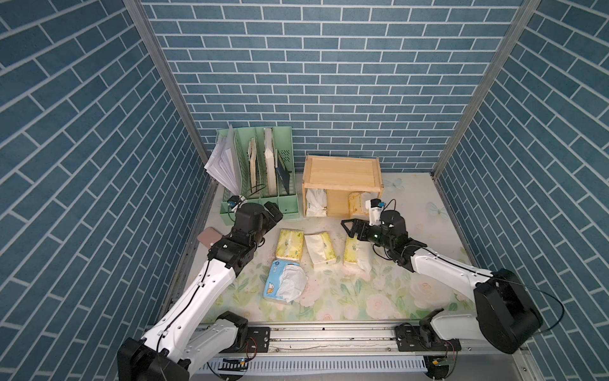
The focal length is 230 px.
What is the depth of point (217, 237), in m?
0.97
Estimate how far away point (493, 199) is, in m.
0.88
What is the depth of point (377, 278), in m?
0.89
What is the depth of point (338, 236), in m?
1.00
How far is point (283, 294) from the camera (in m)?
0.78
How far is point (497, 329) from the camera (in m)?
0.43
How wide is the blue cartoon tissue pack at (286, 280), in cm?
14.5
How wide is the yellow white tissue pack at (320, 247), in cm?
9.7
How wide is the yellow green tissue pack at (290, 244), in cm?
10.3
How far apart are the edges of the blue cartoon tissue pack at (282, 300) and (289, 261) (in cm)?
13.5
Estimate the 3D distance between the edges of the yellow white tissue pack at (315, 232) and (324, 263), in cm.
12.9
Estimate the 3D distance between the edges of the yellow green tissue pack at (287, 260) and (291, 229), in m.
0.13
